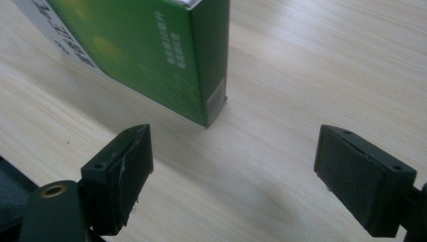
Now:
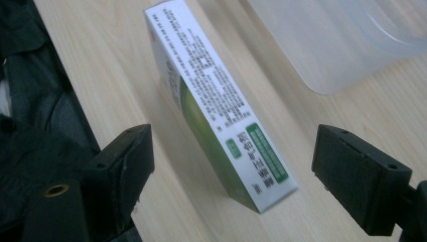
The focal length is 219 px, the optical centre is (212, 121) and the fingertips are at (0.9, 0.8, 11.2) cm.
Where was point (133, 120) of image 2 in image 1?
[41, 108]
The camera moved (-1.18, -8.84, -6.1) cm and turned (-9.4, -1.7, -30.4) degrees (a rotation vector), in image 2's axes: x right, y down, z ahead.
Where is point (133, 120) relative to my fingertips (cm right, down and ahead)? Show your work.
Same point in image 1: (41, 108)
Lens distortion: small
Without the rotation = (41, 108) rotated by (9.4, 1.7, 30.4) degrees = (82, -14)
Parallax in y = -14 - 120 = -134 px
Pixels from centre = -14 - 121 = -135 px
Depth = (focal length * move down - pixels from centre * move ahead) / parallax = (219 * (-8.84) - (-135) * (-6.1)) / (-134) = (-1935.96 - 823.5) / (-134) = -2759.46 / (-134) = 20.6 cm
Right of the camera = (x - centre x) * depth / focal length = (133 - 212) * 20.6 / 219 = -7.4 cm
Down from the camera = (y - centre y) * depth / focal length = (120 - 121) * 20.6 / 219 = -0.1 cm
Offset = (right, down, depth) - fingertips = (-7.4, -0.1, 20.6) - (0.9, 0.8, 11.2) = (-8.3, -0.9, 9.4) cm
Between the fingers? no
